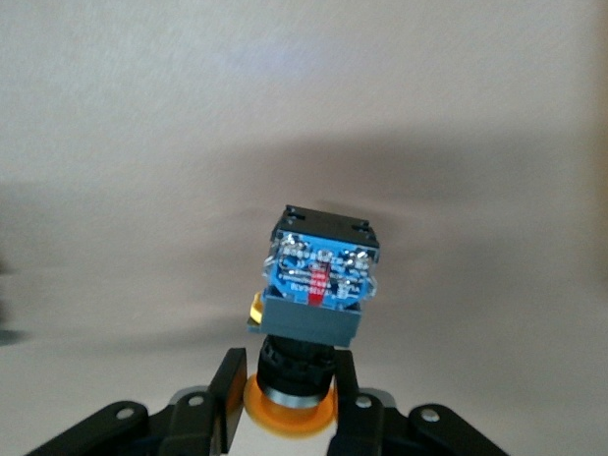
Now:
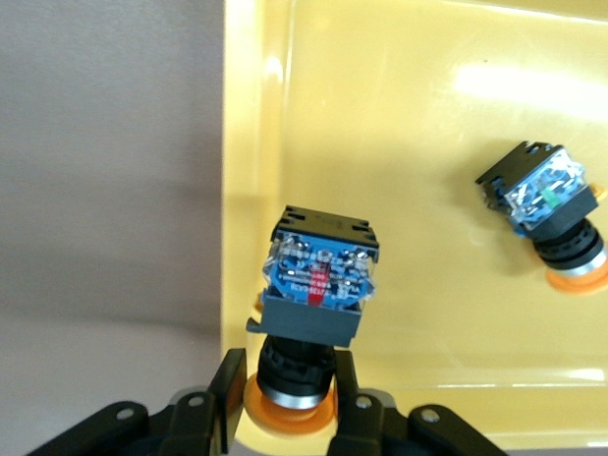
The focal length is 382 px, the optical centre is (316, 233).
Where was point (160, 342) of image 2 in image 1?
[556, 220]
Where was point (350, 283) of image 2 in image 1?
moved
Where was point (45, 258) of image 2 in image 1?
[428, 138]
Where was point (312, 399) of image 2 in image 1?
moved
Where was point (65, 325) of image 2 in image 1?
[448, 223]
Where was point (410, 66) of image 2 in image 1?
out of view
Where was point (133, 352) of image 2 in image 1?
[524, 241]
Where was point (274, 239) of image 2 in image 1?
moved
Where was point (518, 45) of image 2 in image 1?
out of view
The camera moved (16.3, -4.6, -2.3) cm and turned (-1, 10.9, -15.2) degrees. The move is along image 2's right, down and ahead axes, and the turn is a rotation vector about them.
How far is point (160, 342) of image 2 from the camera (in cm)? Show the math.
Same point in image 1: (556, 220)
Lens distortion: small
With the camera's turn undone = (556, 220) rotated by (1, -10.9, 15.2) degrees = (462, 263)
Disparity in x = 462 - 160 = 302 px
Pixels from centre = 462 - 316 = 146 px
Depth = (focal length · move right - pixels from centre · move ahead) / disparity = (382 · 16.3 - 146 · (-2.3)) / 302 = (6226.6 - (-335.8)) / 302 = 6562.4 / 302 = 21.7 cm
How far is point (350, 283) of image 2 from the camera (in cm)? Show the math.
Same point in image 1: it moved, so can't triangulate
Estimated depth ≈ 12.0 cm
